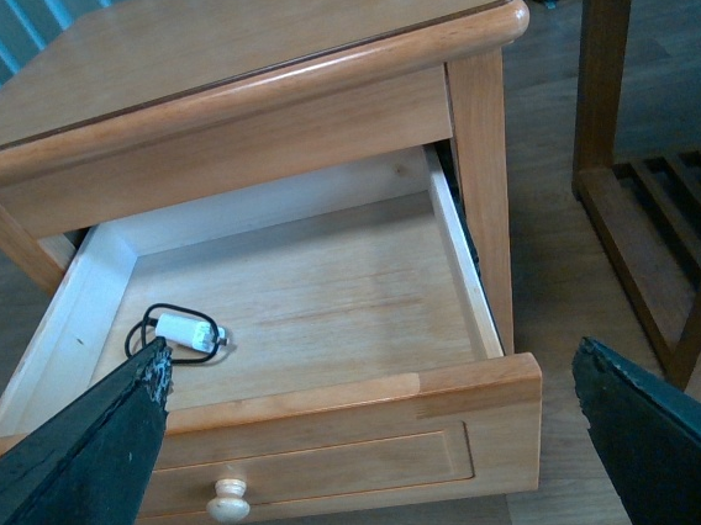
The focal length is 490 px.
Input: Need the left-right offset of the charger at (188,333) wrt the fingertips.
Output: 120mm to the left
Input: Say whether the drawer at (332,429) is less than 90mm from the pincer tips. Write 1 for yes and 0 for no.
Output: 0
Input: Can you tell me the distance from the gripper's fingers to the round pale knob at (227,503)?
Output: Around 238mm
